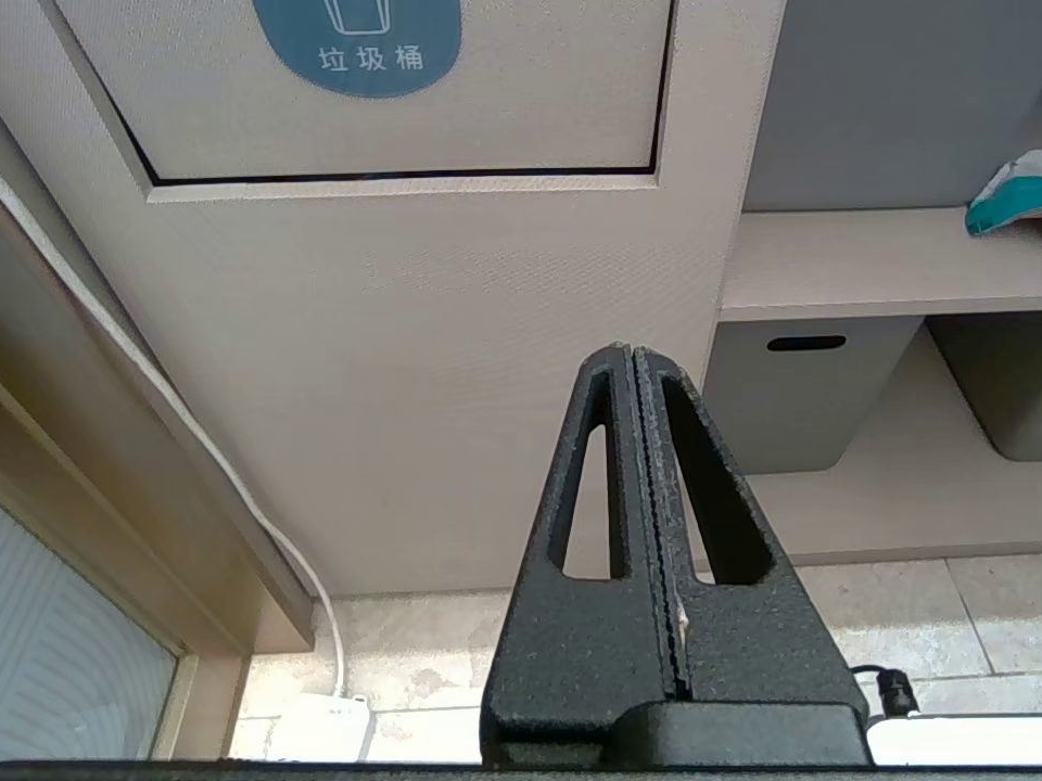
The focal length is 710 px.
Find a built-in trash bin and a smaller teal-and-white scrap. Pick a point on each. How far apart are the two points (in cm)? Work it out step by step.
Built-in trash bin: pixel (363, 87), depth ~ 35.9 cm
Smaller teal-and-white scrap: pixel (1028, 202), depth ~ 57.3 cm
Difference in the image plane ~ 48.2 cm
Depth difference = 57.3 - 35.9 = 21.4 cm
Straight-line distance = sqrt(difference in the image plane**2 + depth difference**2) = sqrt(48.2**2 + 21.4**2) = 52.7 cm
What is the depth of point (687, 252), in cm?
46.1
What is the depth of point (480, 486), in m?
0.637
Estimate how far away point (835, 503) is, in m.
0.913
